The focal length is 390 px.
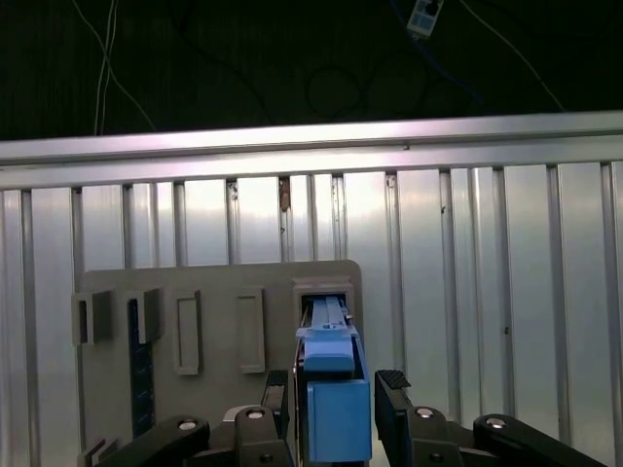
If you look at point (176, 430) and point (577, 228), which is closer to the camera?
point (176, 430)

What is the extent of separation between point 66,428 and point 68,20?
1.31m

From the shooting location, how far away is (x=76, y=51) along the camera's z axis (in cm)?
116.5

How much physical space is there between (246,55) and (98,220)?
39.11 inches

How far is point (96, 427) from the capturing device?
0.936 feet

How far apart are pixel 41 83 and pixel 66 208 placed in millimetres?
1175

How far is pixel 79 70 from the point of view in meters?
1.17

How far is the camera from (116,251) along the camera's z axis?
0.29m

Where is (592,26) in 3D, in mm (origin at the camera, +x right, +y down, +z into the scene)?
(823, -614, 1112)

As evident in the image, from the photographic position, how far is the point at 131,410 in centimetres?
25.6

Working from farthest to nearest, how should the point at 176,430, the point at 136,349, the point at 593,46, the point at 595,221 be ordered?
1. the point at 593,46
2. the point at 595,221
3. the point at 136,349
4. the point at 176,430

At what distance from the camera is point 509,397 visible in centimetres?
28.7

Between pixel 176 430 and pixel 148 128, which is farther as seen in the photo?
pixel 148 128

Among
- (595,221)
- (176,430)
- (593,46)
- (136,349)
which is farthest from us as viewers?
(593,46)

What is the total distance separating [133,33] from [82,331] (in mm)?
1182

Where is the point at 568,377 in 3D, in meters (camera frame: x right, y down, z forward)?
(0.193, 0.104, 0.284)

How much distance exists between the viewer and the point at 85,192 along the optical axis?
29.4 centimetres

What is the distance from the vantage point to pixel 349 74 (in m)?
1.13

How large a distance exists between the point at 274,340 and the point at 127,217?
14.6 cm

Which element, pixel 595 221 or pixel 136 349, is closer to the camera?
pixel 136 349

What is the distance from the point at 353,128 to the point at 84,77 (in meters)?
1.20

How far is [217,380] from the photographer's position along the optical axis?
11.05 inches

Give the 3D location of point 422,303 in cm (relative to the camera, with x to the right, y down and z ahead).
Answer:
(8.5, 4.9, 28.8)
